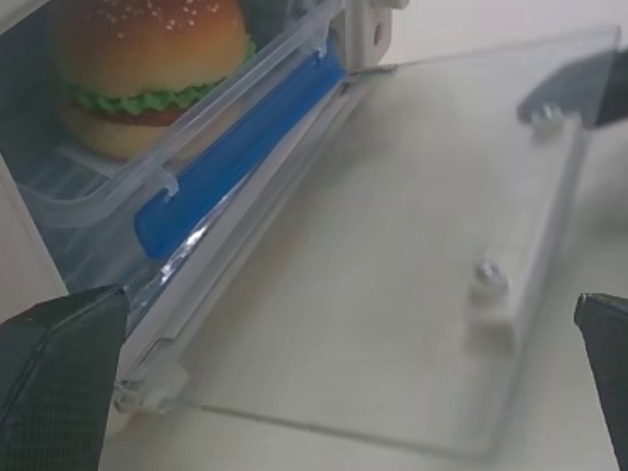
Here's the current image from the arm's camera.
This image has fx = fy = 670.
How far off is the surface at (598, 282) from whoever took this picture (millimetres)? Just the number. 303
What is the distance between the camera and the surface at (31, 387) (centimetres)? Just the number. 6.7
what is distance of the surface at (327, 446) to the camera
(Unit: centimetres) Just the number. 25.9
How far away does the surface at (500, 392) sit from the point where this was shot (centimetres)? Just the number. 26.8
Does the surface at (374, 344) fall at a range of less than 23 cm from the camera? Nope.
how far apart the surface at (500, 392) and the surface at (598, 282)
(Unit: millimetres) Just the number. 77
